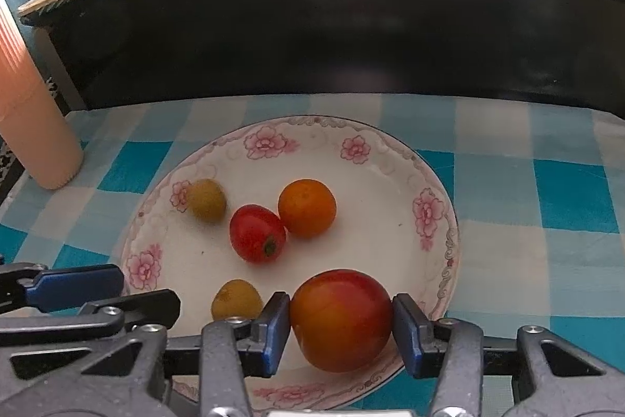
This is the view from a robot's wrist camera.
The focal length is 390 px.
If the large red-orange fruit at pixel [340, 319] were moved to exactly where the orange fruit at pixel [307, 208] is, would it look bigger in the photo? no
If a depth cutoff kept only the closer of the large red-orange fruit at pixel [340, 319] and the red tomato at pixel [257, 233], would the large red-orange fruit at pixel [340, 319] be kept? yes
